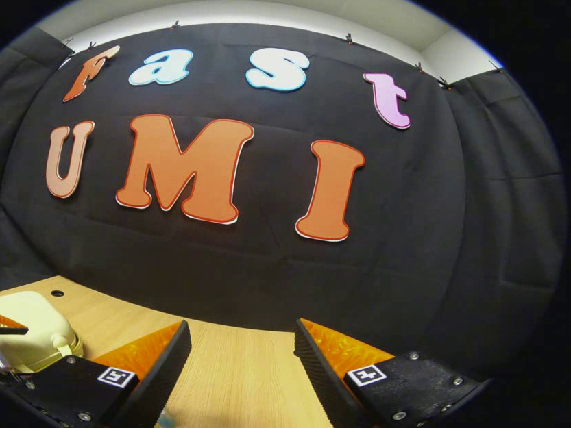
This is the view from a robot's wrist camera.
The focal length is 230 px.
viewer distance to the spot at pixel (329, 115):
58cm
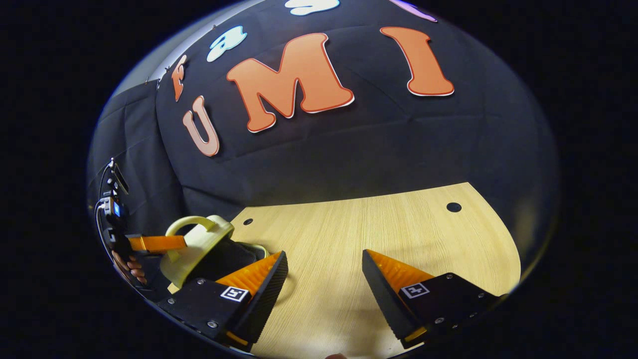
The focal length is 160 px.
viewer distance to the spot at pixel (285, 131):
46cm
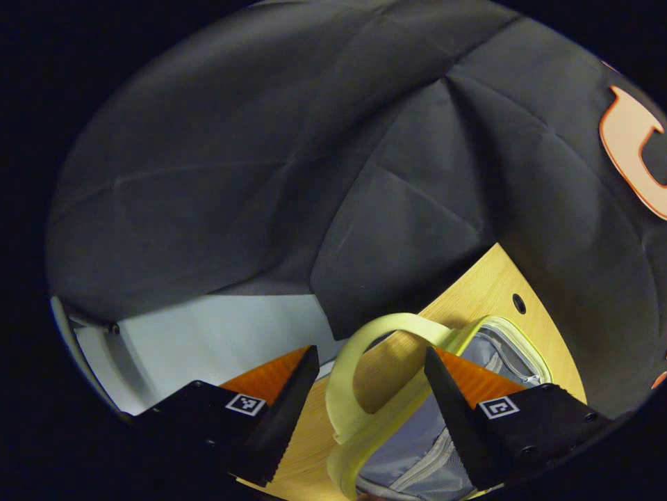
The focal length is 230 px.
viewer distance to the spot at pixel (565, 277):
32cm
